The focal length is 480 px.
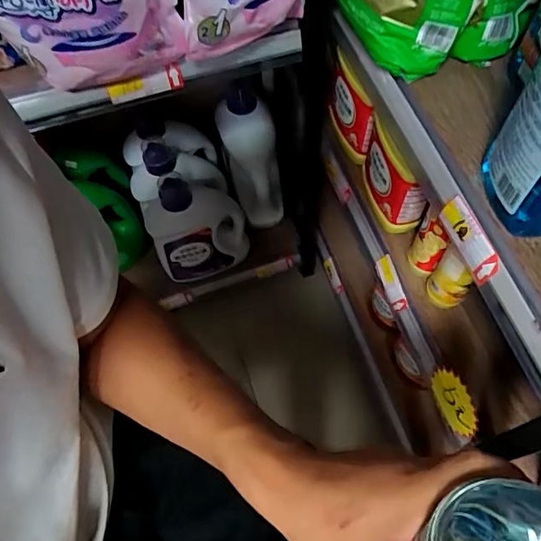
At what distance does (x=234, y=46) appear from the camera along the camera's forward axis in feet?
1.952

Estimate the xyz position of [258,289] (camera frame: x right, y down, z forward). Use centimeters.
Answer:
(-3.0, 5.2, 127.2)

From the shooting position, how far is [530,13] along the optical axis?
0.531 meters

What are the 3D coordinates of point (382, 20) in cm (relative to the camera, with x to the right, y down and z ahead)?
(12.3, -27.4, 52.6)

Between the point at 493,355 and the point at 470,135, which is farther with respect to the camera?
the point at 493,355

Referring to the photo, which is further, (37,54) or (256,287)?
(256,287)

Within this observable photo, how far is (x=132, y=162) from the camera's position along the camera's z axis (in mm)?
1087

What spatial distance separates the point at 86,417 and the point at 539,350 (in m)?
0.405

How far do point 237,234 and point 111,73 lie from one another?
1.677ft

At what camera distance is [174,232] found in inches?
40.08

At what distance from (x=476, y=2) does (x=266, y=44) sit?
0.256 meters

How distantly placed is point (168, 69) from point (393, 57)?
0.908 ft

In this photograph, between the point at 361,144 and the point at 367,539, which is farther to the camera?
the point at 361,144

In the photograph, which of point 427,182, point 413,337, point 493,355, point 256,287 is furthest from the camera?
point 256,287

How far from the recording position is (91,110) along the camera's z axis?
64.6cm

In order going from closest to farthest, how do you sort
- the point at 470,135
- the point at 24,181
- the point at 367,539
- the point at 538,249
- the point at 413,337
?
1. the point at 24,181
2. the point at 367,539
3. the point at 538,249
4. the point at 470,135
5. the point at 413,337

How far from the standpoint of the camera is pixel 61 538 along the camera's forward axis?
33.9cm

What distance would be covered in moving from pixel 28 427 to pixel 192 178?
79.0cm

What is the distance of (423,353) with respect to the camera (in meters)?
0.776

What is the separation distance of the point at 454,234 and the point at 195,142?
71.7 centimetres

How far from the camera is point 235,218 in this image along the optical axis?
1.027m

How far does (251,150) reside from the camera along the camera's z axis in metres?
1.016

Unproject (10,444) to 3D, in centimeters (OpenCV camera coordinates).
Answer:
(-15.7, 10.5, 29.5)
